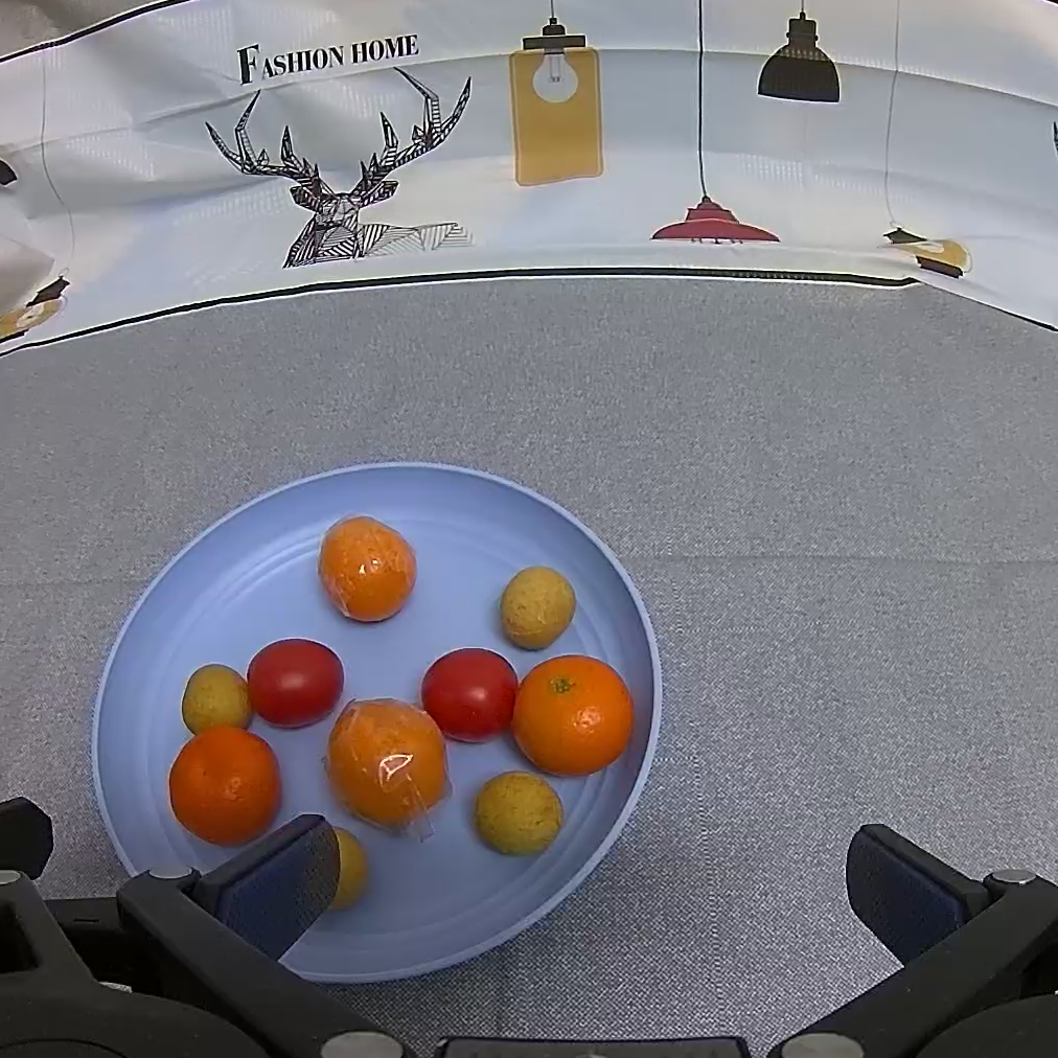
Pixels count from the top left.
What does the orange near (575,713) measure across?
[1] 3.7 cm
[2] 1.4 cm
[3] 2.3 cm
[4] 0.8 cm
1
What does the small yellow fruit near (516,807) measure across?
2.7 cm.
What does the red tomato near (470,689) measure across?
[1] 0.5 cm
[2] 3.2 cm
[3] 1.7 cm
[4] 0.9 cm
2
